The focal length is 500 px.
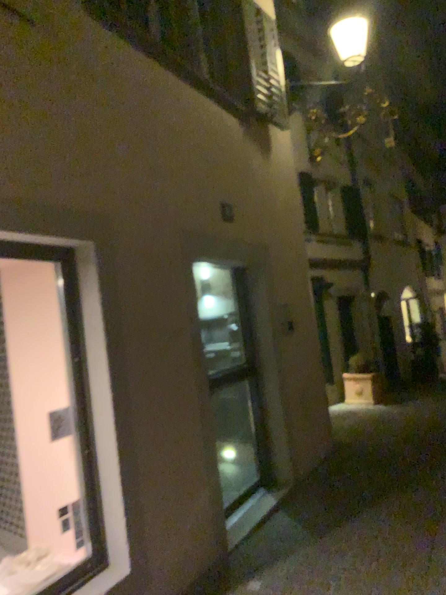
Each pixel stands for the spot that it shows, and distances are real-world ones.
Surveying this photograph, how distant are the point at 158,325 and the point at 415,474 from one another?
123 inches

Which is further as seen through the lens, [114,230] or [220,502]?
[220,502]

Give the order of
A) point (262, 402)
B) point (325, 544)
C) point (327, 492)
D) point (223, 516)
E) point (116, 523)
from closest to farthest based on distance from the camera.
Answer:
1. point (116, 523)
2. point (325, 544)
3. point (223, 516)
4. point (327, 492)
5. point (262, 402)

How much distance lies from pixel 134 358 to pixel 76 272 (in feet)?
1.85

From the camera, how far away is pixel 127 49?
125 inches

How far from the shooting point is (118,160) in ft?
9.59

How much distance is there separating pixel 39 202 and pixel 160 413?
1386mm

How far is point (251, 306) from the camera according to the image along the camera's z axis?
4773 millimetres

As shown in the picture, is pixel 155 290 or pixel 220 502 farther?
pixel 220 502

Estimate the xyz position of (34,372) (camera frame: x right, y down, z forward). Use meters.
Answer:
(-1.04, 0.45, 2.79)

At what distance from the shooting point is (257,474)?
4680 mm

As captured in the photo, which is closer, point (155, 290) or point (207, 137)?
point (155, 290)

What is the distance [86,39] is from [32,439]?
2.24m

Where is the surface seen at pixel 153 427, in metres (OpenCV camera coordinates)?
(-0.39, 0.78, 2.88)

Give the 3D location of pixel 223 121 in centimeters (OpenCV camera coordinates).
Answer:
(1, -147, 436)

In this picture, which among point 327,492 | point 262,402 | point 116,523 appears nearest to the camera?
point 116,523

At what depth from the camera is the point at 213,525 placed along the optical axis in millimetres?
3266

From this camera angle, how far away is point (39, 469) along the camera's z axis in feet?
9.13

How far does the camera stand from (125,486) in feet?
8.63

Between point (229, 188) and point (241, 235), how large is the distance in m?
0.41

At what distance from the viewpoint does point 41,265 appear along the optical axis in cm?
279

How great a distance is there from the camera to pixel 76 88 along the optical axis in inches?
105

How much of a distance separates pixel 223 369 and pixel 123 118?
2534 millimetres
